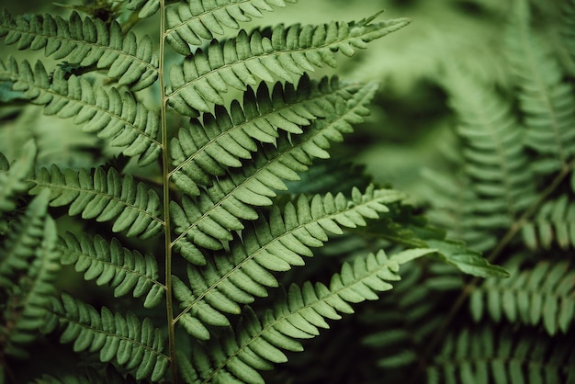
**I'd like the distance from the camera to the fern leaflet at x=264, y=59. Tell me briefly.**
245 millimeters or so.

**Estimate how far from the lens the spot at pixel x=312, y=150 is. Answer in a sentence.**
I'd estimate 251 millimeters.

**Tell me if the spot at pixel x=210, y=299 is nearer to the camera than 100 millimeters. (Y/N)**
N

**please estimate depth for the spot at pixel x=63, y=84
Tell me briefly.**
Around 238 millimeters.

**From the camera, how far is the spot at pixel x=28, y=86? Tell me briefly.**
Roughly 236 millimeters from the viewpoint.

